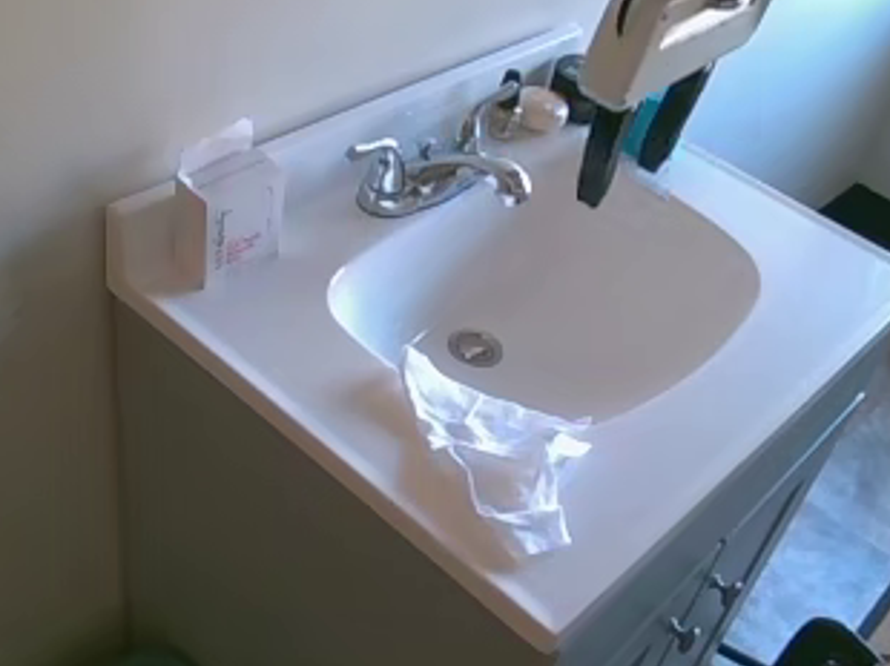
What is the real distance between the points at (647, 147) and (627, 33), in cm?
19.1
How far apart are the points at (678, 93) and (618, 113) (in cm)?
10.3
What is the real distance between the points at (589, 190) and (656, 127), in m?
0.09
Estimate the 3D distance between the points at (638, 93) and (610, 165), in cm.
7.1
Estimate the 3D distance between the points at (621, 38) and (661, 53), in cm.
3.9
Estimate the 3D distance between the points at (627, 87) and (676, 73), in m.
0.07
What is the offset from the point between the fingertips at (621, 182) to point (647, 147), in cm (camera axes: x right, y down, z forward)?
2.4, -2.9, 2.0
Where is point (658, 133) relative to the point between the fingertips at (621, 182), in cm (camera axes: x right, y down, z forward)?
3.0, -3.8, 0.8
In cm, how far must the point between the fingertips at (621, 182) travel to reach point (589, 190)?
5.0
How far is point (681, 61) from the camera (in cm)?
74.5
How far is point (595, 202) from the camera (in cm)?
80.9
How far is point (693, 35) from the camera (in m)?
0.73
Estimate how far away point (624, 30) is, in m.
0.68
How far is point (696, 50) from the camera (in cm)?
75.3
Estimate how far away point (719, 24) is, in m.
0.76
